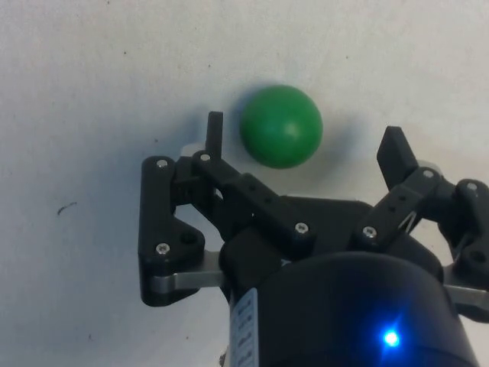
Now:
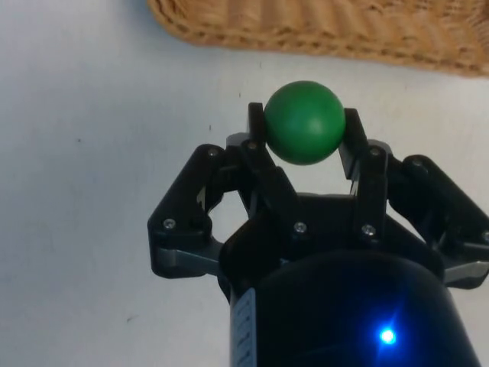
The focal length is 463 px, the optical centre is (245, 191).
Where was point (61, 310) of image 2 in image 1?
out of view
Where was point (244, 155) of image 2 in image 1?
moved
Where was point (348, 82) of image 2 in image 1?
out of view
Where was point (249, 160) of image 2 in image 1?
moved
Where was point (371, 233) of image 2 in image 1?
moved
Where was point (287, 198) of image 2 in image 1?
moved
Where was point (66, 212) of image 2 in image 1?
out of view
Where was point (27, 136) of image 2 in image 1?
out of view
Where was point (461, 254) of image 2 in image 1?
moved
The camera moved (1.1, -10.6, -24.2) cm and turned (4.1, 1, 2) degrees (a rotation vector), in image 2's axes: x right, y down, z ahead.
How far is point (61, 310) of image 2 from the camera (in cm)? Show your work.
In image 1: out of view, so can't triangulate
Estimated depth ≈ 51.1 cm
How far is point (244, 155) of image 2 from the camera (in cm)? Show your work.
In image 1: it moved, so can't triangulate
Estimated depth ≈ 17.5 cm
